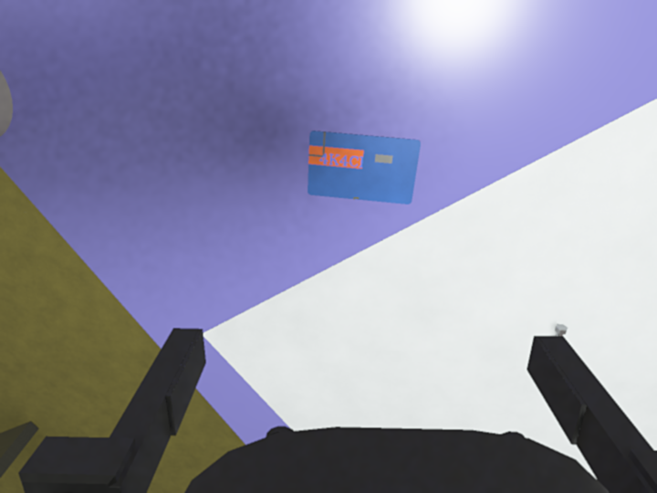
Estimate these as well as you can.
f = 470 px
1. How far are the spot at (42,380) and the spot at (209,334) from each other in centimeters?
153.1
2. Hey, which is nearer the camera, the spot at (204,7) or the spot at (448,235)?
spot at (204,7)
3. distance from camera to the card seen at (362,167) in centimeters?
37.5
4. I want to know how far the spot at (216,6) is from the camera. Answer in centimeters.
33.0
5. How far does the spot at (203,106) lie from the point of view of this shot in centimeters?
36.5
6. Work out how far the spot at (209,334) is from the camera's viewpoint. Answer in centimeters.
47.9
